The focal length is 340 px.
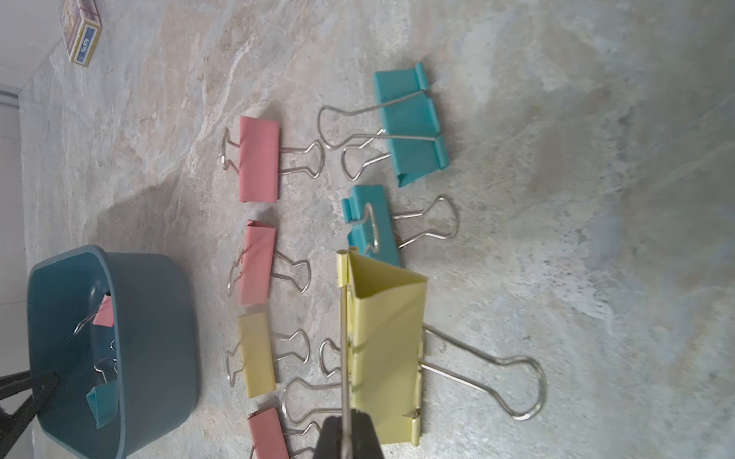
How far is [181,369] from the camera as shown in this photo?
266 millimetres

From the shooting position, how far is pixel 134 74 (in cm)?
34.5

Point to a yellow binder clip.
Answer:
[386, 349]

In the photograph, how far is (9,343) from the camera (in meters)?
0.622

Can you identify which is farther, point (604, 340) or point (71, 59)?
point (71, 59)

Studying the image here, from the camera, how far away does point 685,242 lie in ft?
0.414

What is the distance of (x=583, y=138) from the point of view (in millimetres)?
142

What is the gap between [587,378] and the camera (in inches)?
5.56

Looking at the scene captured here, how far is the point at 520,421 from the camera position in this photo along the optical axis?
154 mm

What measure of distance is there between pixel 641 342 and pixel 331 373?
0.150 m

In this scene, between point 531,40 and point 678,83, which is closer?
point 678,83

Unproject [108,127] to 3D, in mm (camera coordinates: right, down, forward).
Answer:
(-304, -111, 381)

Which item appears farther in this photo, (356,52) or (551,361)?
(356,52)

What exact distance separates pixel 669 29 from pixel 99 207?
1.690 ft

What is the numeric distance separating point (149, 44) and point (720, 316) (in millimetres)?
441

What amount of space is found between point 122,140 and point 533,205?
41.1 centimetres

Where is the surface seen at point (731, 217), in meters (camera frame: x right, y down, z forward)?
(0.118, -0.004, 0.121)

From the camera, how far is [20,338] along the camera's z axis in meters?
0.635
